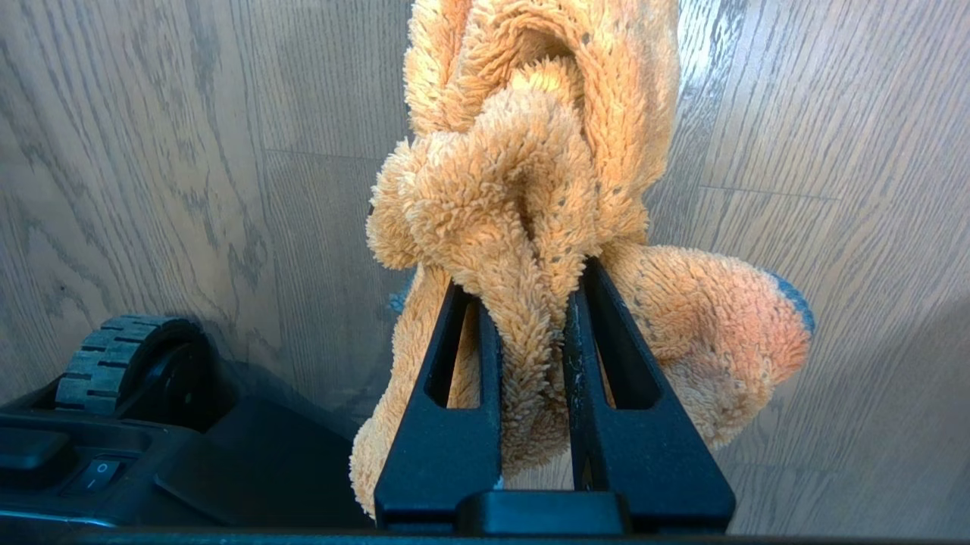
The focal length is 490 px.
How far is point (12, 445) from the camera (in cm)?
30.9
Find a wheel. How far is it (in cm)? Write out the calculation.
Position in the image: (112, 360)
Endpoints: (95, 330), (138, 381)
Apparent size = sqrt((138 - 95)^2 + (381 - 330)^2) = 67 px
Physical size ≈ 5.8 cm
Distance = focal length * physical size / apparent size = 490 * 5.8 / 67 = 42.4 cm
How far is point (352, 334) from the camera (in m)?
0.507
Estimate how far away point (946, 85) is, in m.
0.391
